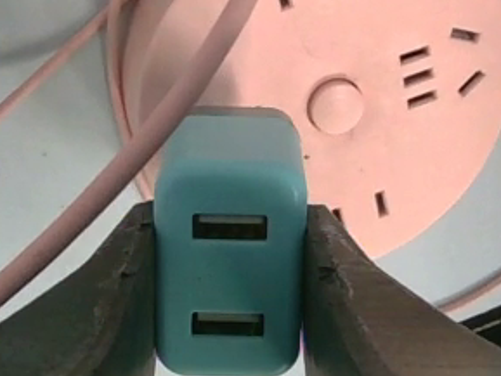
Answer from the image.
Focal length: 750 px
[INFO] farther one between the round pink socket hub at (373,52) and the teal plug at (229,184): round pink socket hub
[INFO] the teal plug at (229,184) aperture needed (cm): 2.4
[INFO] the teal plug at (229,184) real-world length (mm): 50
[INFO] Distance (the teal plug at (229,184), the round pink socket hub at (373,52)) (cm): 7.5
